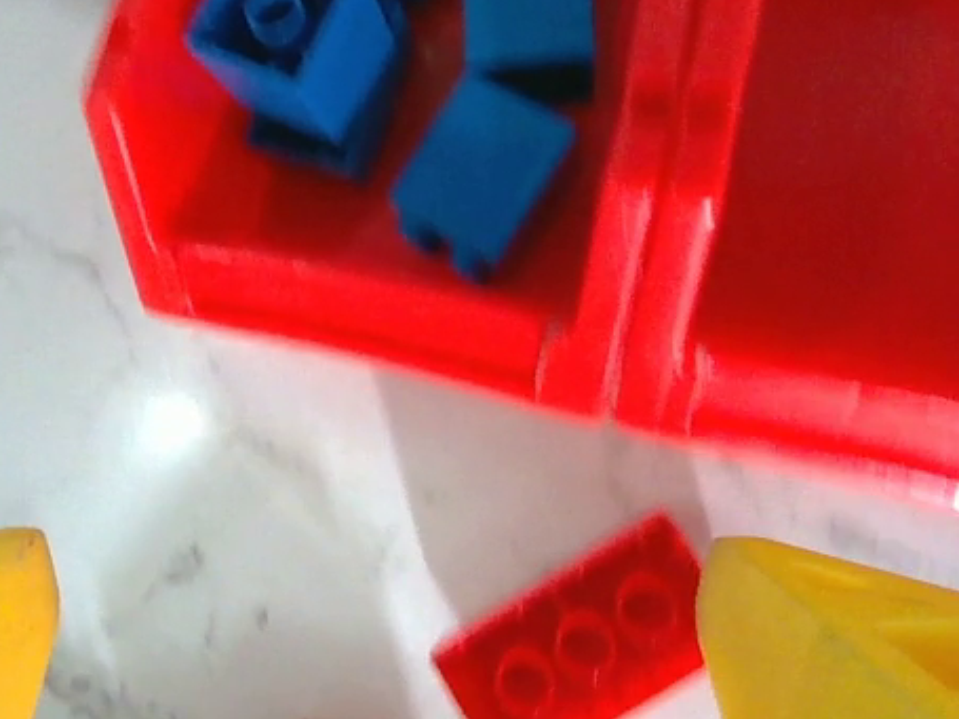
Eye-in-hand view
Q: lateral offset of the red brick at (576,644) from the end effector's fingertips. Give it in centimetres.
right by 4.4 cm
How far is it, along the gripper's heading, from the fingertips to the red brick at (576,644)? Give it in centimetres.
6.3 cm
